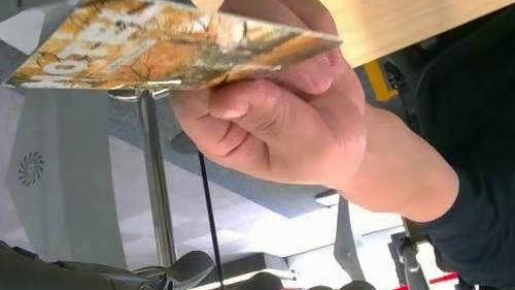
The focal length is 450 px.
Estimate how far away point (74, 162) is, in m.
1.200
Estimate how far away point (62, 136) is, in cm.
118.4
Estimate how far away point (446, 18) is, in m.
0.502
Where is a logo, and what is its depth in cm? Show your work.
Position in the image: (30, 167)
Endpoints: (23, 184), (38, 153)
Apparent size = sqrt((38 - 23)**2 + (184 - 153)**2) = 34 px
Real size ~ 9.4 cm
Distance from the camera = focal length * real size / apparent size = 450 * 9.4 / 34 = 124.4 cm
